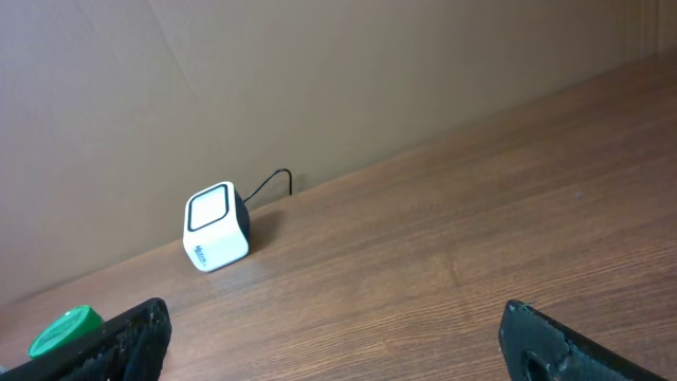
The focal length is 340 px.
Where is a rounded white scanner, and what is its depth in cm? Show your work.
Pixel: (217, 215)
Opposite edges: (183, 242), (247, 212)
Size in pixels = √((247 − 183)² + (242 − 212)²) = 71 px
Physical size ≈ 10.4 cm
Distance from the camera = focal length × physical size / size in pixels = 340 × 10.4 / 71 = 49.8 cm
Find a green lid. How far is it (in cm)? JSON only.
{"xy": [80, 319], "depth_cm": 37.5}
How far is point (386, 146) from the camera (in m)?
0.63
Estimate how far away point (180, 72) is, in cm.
56.9
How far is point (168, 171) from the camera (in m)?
0.64
